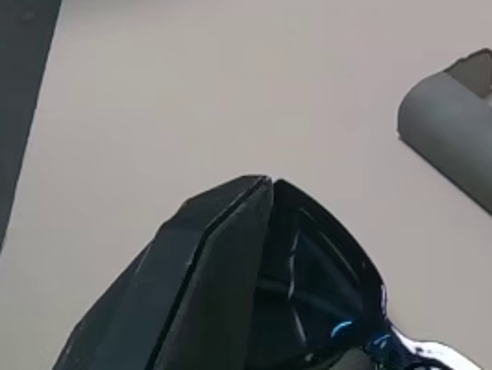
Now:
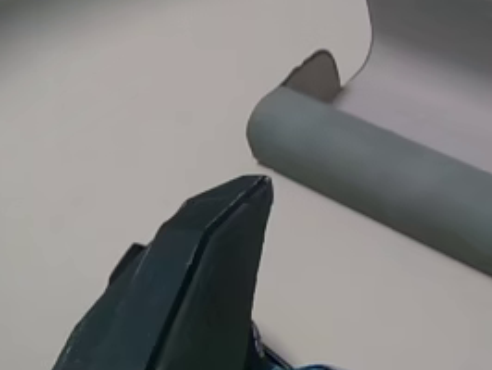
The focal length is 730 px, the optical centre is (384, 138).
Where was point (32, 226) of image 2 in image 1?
[180, 135]
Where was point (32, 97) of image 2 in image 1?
[199, 17]
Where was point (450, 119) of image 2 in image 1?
out of view
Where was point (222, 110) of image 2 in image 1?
[374, 79]
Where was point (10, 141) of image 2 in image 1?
[173, 52]
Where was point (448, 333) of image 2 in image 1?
out of view
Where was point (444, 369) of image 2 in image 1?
out of view
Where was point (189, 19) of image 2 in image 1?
out of view
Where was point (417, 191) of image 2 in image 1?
out of view
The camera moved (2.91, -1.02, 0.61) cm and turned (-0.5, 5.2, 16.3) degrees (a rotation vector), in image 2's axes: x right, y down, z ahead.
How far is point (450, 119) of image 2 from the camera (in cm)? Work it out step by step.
In image 1: out of view, so can't triangulate
Depth ~ 30.3 cm
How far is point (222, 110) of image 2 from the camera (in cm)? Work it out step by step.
In image 1: (374, 79)
Lens distortion: small
Corrected for the turn = (374, 79) rotated by (0.5, -5.2, -16.3) degrees = (291, 87)
Shift in x = 291 - 222 = 69 px
Pixels from centre = 291 - 384 = -93 px
Depth = (focal length * move right - pixels from centre * move ahead) / shift = (730 * 2.91 - (-93) * 0.61) / 69 = (2124.3 - (-56.73)) / 69 = 2181.03 / 69 = 31.6 cm
